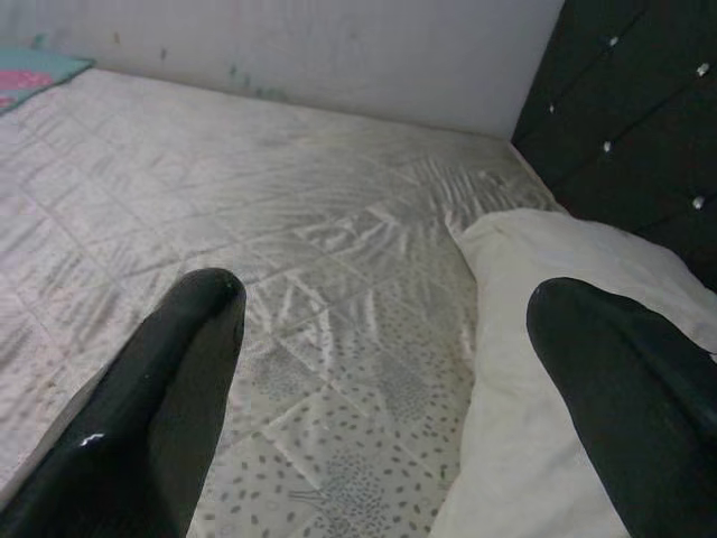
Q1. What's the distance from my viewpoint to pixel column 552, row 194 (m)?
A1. 1.125 m

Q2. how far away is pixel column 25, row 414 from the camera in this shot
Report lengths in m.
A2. 0.419 m

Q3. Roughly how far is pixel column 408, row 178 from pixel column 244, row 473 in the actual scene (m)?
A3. 0.761 m

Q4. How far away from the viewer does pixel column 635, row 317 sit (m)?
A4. 0.077 m

